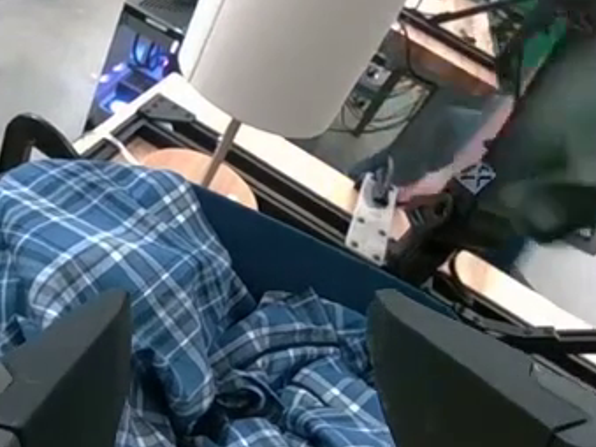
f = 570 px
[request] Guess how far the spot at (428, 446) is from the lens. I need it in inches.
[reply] 3.5 inches
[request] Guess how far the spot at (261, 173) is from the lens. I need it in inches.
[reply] 28.3 inches
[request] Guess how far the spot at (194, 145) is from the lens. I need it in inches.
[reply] 28.2 inches
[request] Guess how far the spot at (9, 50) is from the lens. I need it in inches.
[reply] 90.3 inches
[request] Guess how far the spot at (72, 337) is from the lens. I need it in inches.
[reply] 3.0 inches
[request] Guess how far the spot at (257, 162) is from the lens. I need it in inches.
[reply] 28.4 inches
